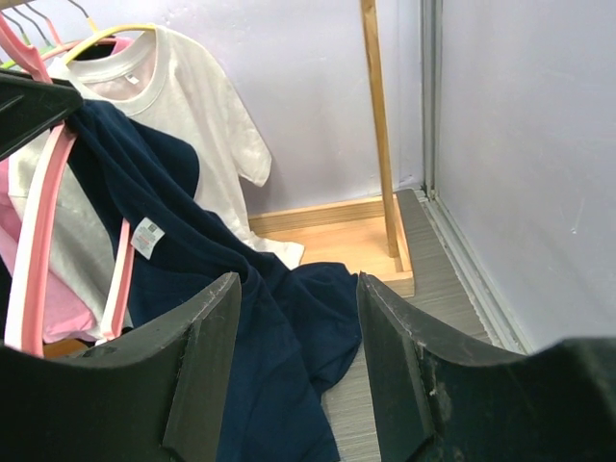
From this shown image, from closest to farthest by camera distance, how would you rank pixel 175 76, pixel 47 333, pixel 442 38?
pixel 47 333 < pixel 175 76 < pixel 442 38

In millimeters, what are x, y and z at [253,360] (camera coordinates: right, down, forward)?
(-61, 155, 467)

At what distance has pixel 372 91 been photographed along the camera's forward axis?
505 millimetres

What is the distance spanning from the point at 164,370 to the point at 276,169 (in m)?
0.82

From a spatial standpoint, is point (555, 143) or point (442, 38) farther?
point (442, 38)

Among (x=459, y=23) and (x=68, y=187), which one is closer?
(x=68, y=187)

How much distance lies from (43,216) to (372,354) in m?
0.20

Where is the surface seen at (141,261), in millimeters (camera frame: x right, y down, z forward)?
(-148, 24, 347)

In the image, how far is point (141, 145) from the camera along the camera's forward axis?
34.4cm

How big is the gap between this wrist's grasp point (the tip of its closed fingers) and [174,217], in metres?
0.22

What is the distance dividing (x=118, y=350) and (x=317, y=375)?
527mm

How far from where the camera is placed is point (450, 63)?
2.197 feet

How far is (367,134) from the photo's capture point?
832mm

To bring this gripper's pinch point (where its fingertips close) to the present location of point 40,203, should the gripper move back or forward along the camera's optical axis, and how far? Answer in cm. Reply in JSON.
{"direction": "forward", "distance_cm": 6.3}

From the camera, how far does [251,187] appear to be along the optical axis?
89.9cm

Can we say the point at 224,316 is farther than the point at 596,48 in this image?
No

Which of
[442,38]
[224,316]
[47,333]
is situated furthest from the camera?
[442,38]

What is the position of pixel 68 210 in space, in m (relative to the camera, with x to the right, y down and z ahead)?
(-0.261, -0.028, 0.418)

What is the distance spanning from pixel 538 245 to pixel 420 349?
535mm

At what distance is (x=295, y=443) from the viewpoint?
474mm

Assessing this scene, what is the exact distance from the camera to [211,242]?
36.0 centimetres

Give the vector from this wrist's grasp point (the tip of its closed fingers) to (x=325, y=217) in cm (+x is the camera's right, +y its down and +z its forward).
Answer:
(5.3, -5.9, 69.5)

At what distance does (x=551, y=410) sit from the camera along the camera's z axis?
0.124 feet

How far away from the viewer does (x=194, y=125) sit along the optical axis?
0.61 m

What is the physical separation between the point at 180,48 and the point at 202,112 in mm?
100

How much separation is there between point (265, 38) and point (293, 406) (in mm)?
619

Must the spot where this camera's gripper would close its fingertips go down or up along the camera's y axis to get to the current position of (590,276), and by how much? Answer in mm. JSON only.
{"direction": "down", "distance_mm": 29}
